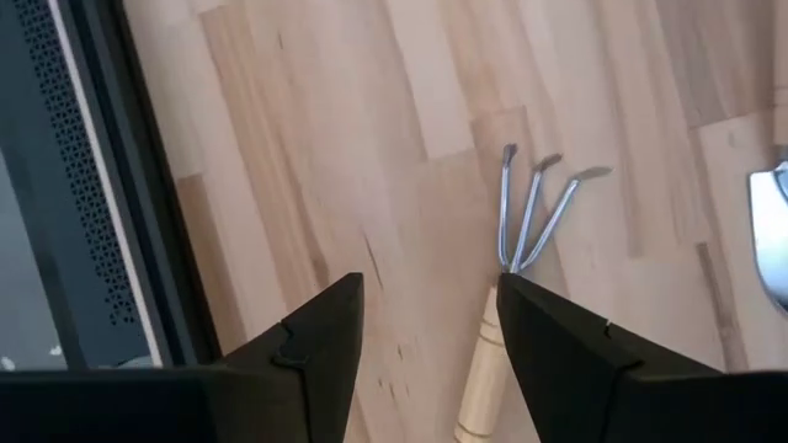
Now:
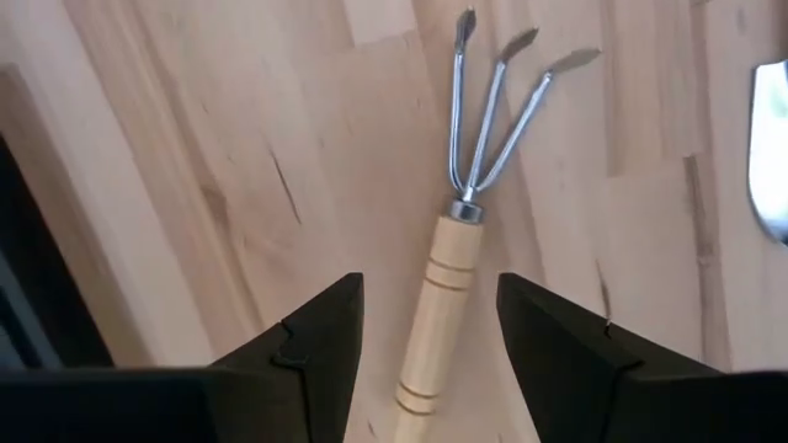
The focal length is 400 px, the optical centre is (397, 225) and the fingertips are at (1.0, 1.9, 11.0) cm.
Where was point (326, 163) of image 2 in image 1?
[404, 243]
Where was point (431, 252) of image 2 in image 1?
[484, 315]
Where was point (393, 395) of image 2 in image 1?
[453, 434]
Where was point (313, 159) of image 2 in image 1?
[394, 239]
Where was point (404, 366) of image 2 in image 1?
[461, 409]
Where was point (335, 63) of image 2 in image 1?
[413, 171]
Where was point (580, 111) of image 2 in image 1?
[603, 208]
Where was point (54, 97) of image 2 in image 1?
[221, 198]
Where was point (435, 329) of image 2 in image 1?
[486, 378]
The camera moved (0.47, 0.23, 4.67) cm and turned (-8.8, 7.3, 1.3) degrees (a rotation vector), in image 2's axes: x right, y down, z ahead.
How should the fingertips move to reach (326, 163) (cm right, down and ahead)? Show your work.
Match in image 1: (404, 243)
Lens distortion: small
Without the rotation = (404, 243) rotated by (8.8, -7.3, -1.3) degrees = (352, 182)
Parallax in x = 352 - 326 = 26 px
Pixels from centre = 352 - 397 = -45 px
Depth = (focal length × move right - pixels from centre × move ahead) / parallax = (400 × 0.47 - (-45) × 4.67) / 26 = (188 - (-210.15)) / 26 = 398.15 / 26 = 15.3 cm
Right of the camera = (x - centre x) × depth / focal length = (326 - 397) × 15.3 / 400 = -2.7 cm
Down from the camera = (y - centre y) × depth / focal length = (163 - 225) × 15.3 / 400 = -2.4 cm
From the fingertips = (right, down, depth) - fingertips = (-2.7, -2.4, 15.3) - (1.0, 1.9, 11.0) = (-3.7, -4.3, 4.3) cm
Between the fingers? no
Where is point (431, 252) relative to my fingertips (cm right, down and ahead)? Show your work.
Match in image 1: (484, 315)
Lens distortion: small
Without the rotation = (484, 315) rotated by (8.8, -7.3, -1.3) degrees = (432, 250)
Parallax in y = 250 - 252 = -2 px, too small to triangulate
Depth by eye ≈ 14.7 cm
Right of the camera = (x - centre x) × depth / focal length = (431 - 397) × 14.7 / 400 = 1.2 cm
Down from the camera = (y - centre y) × depth / focal length = (252 - 225) × 14.7 / 400 = 1.0 cm
From the fingertips = (right, down, depth) - fingertips = (1.2, 1.0, 14.7) - (1.0, 1.9, 11.0) = (0.2, -0.9, 3.7) cm
Between the fingers? no
